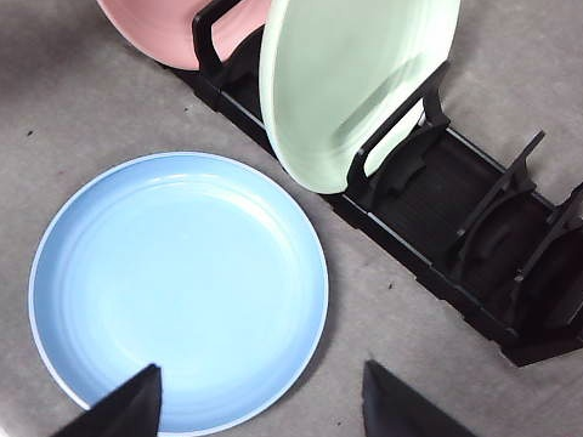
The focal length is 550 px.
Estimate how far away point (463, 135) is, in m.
0.46
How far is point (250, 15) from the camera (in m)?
0.45
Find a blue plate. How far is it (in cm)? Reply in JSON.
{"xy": [182, 264], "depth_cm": 39.8}
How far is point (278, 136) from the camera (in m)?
0.33
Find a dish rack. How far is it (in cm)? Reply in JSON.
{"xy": [514, 257], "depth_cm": 41.0}
